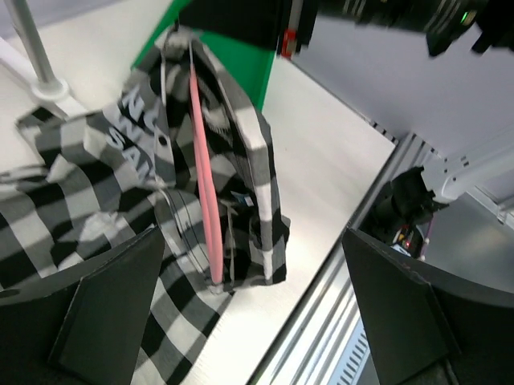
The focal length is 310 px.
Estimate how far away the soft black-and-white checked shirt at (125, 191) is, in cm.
50.7
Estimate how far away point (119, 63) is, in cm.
62.6
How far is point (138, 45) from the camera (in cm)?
66.6
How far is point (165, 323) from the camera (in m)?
0.396
